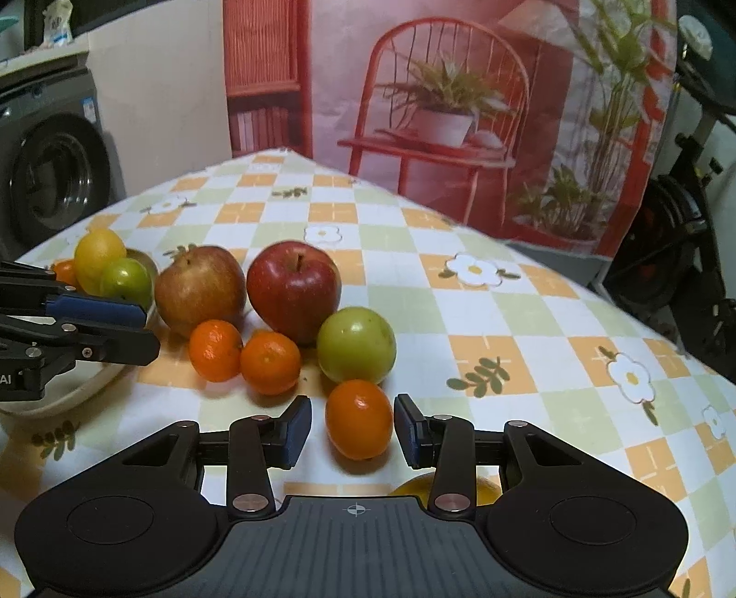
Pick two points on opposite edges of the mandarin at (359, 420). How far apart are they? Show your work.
Actual span ≈ 4.3 cm
Edge pixels: (359, 379), (359, 461)
Span in pixels = 461 - 379 = 82 px
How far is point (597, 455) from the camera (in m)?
0.179
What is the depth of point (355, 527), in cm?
5.5
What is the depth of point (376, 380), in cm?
20.0
